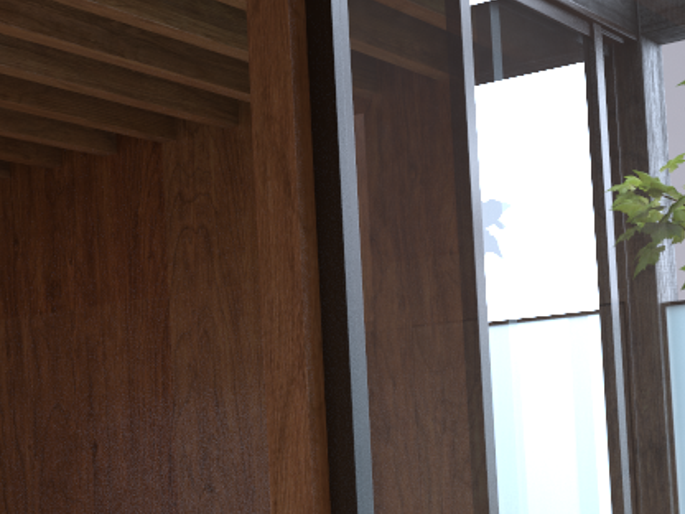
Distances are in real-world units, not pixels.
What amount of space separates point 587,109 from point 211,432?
2.69m

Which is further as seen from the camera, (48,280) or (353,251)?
(48,280)

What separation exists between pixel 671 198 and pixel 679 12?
0.99 feet

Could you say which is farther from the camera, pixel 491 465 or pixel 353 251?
pixel 353 251

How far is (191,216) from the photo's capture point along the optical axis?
506 centimetres

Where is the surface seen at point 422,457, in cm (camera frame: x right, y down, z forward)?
(14, 36, 264)

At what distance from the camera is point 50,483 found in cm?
534

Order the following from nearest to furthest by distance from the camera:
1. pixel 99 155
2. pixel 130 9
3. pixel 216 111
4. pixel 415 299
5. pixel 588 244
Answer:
pixel 588 244 < pixel 415 299 < pixel 130 9 < pixel 216 111 < pixel 99 155

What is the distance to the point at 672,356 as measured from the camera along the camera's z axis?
7.85 feet

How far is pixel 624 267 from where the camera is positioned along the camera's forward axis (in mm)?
2454

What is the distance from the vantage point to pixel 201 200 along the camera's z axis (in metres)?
5.04

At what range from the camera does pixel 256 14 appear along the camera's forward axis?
9.30 ft

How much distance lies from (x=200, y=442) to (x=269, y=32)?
2.41 m

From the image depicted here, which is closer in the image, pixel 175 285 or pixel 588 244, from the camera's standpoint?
pixel 588 244

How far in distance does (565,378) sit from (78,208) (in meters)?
3.20

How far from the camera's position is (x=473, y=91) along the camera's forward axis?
8.69ft

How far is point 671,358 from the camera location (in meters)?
2.39

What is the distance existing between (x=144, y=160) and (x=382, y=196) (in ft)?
8.53

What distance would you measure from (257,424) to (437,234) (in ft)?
7.49

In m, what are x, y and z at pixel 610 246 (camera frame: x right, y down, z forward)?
(0.45, -0.02, 2.47)

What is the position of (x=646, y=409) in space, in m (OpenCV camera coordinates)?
(0.50, 0.25, 2.41)

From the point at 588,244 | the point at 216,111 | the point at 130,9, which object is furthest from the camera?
the point at 216,111

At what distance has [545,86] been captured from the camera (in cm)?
257
